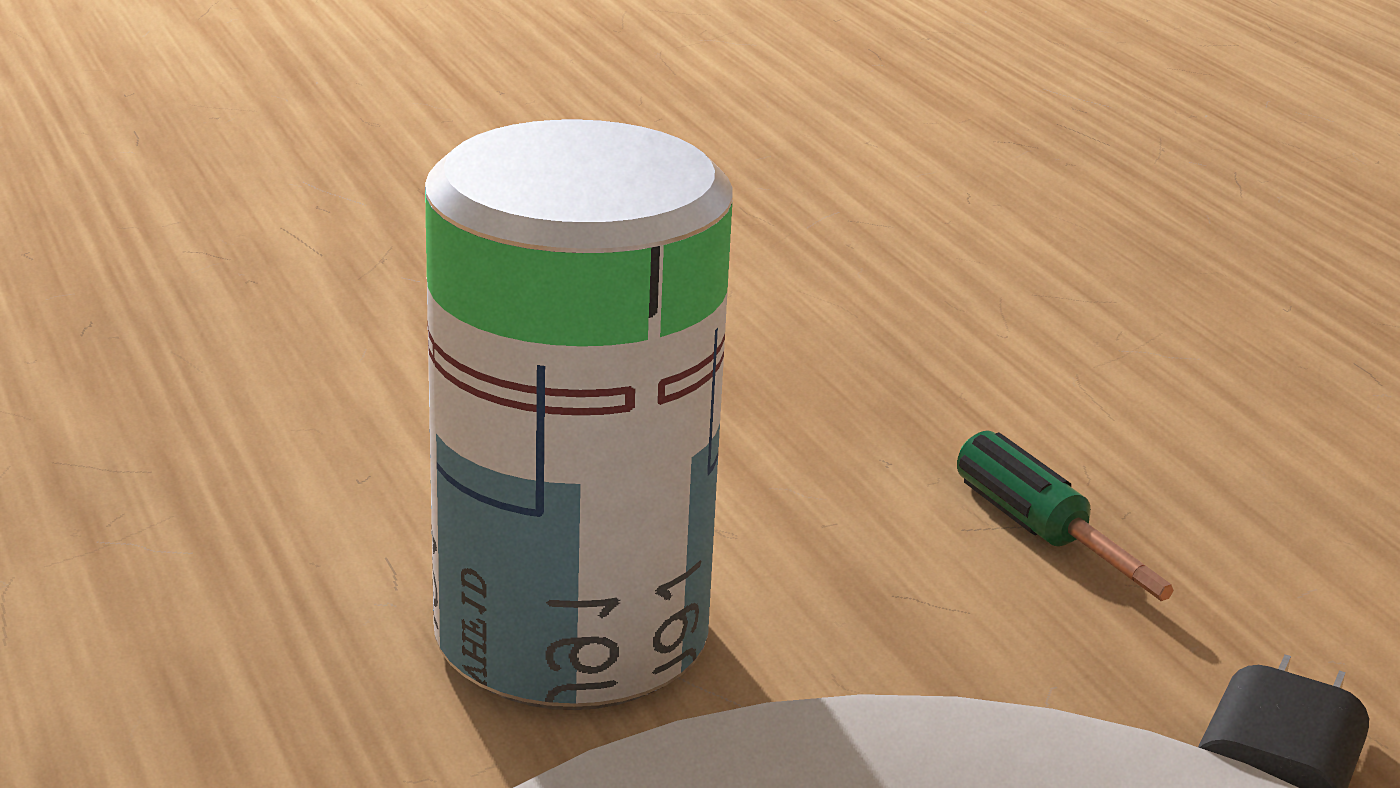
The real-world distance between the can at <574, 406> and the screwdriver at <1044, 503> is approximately 161 mm.
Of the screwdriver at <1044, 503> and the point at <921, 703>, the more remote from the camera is the screwdriver at <1044, 503>.
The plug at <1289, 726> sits 451 mm from the camera.
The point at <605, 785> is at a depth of 431 mm.
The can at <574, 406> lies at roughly 433 mm from the camera.
